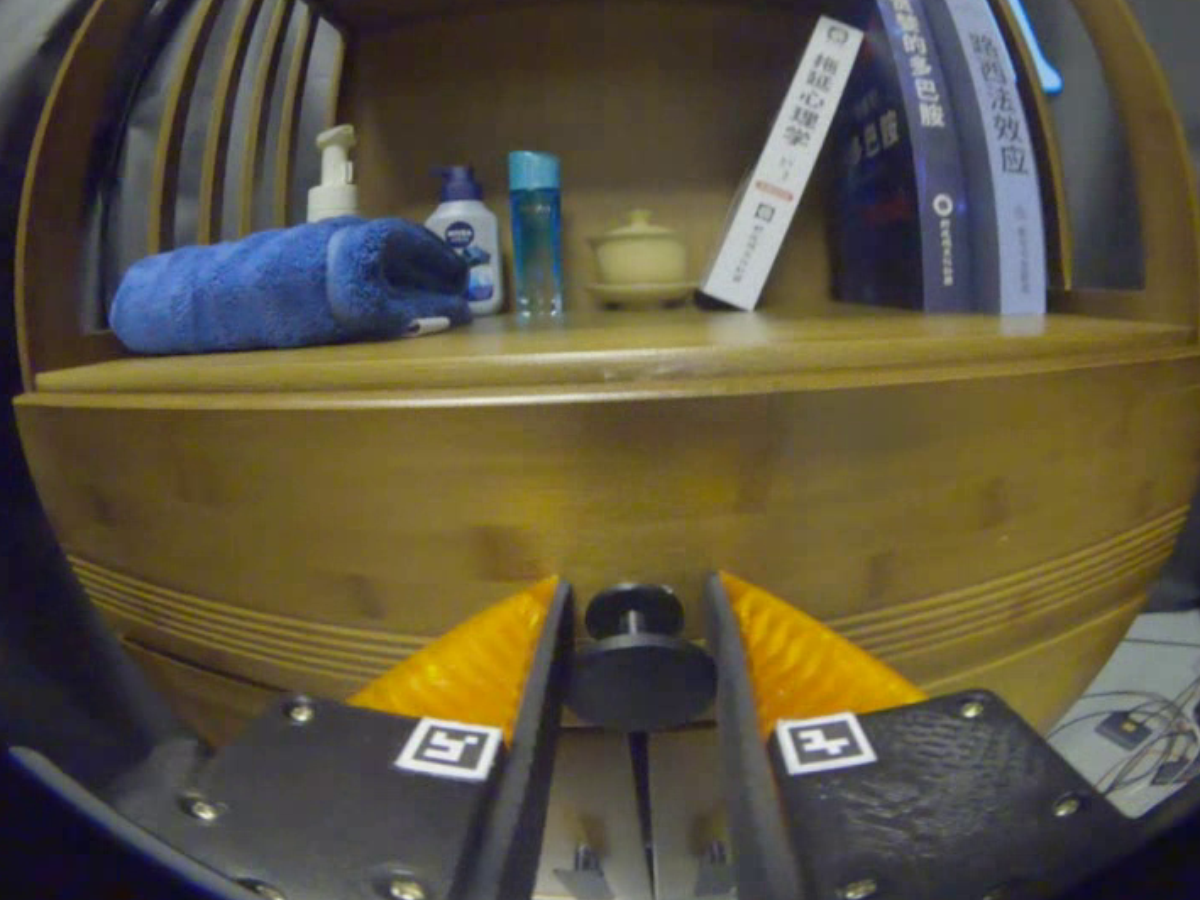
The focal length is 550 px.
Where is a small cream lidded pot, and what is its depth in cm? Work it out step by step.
Position in the image: (637, 257)
Opposite edges: (595, 262), (690, 258)
Apparent span = sqrt((690 - 595)**2 + (262 - 258)**2) = 95 px
Real span ~ 6.8 cm
Depth = focal length * real span / apparent span = 550 * 6.8 / 95 = 39.4 cm
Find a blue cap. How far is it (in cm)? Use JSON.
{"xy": [459, 181], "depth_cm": 39.4}
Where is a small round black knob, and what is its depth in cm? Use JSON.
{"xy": [635, 664], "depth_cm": 10.8}
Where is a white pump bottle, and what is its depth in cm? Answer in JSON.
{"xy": [332, 178], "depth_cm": 35.8}
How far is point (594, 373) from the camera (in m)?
0.146
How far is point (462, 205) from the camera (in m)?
0.393
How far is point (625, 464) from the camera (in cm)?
14.0
